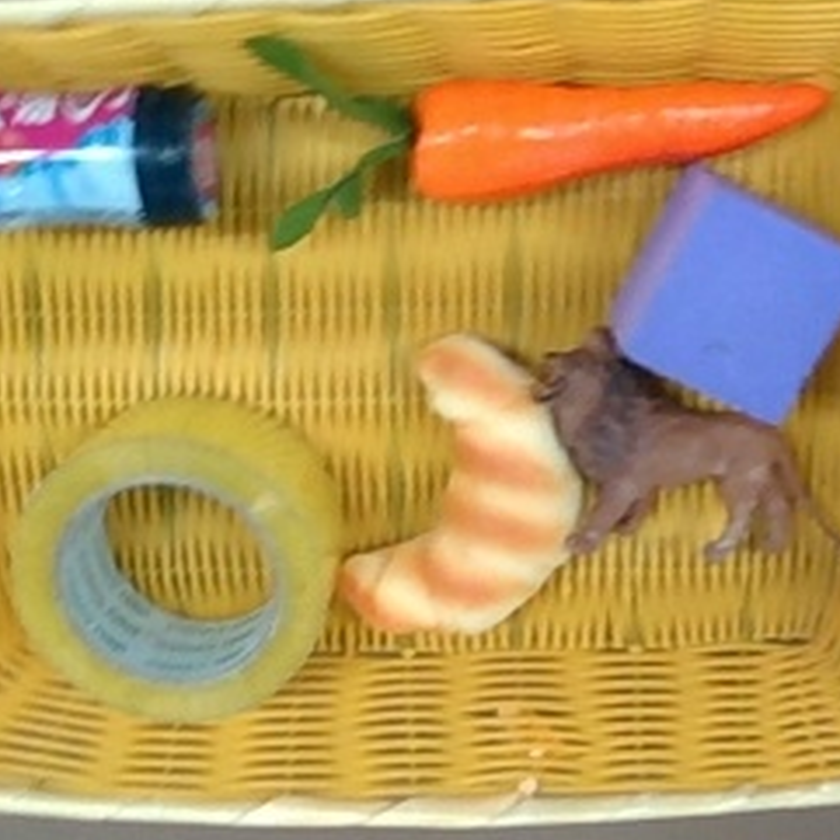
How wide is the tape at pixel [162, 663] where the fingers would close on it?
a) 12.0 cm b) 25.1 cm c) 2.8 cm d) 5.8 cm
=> a
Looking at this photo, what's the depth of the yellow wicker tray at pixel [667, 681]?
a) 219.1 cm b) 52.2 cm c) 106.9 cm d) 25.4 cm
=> b
